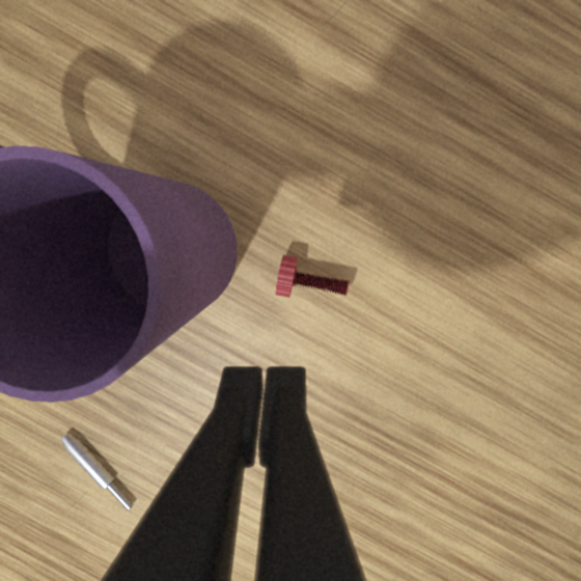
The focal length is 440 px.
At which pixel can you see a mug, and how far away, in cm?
(98, 269), 20.2 cm

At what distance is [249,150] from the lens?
0.206 m

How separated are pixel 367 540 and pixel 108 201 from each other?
0.705ft

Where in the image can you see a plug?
[93,468]

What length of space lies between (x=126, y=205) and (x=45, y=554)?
0.243 m

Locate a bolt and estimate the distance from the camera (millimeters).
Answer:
(292, 278), 195 millimeters

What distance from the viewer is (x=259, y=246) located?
0.213m

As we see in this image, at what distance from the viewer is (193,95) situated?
0.666 feet

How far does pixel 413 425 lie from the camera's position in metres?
0.223

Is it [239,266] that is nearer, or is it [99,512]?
[239,266]

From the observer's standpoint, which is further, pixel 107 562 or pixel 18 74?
pixel 107 562

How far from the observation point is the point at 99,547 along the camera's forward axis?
246 mm

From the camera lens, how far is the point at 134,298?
217 mm

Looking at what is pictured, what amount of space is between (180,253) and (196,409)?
0.414 ft

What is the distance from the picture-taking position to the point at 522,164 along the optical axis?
0.199 metres

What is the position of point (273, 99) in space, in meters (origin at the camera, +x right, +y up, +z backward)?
(-0.008, 0.088, -0.201)

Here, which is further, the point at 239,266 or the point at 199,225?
the point at 239,266

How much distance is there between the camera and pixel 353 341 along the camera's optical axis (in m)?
0.217

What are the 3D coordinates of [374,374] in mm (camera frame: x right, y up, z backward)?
(42, -42, -219)

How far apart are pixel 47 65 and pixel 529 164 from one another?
227 millimetres
